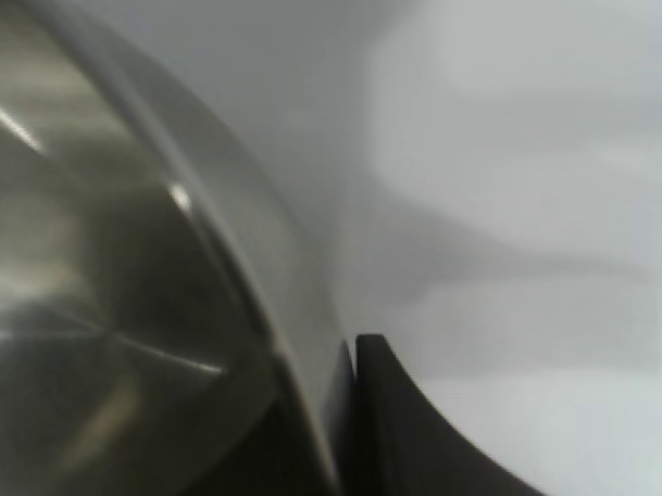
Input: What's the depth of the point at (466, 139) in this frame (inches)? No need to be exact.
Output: 6
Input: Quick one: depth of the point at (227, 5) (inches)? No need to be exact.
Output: 7
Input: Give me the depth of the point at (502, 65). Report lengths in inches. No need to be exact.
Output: 6
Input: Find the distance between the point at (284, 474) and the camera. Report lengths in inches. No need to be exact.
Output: 3
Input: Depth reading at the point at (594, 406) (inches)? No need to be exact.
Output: 6
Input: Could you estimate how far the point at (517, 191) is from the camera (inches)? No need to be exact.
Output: 6
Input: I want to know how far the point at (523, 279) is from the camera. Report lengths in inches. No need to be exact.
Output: 6
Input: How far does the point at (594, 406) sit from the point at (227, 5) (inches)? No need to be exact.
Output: 6
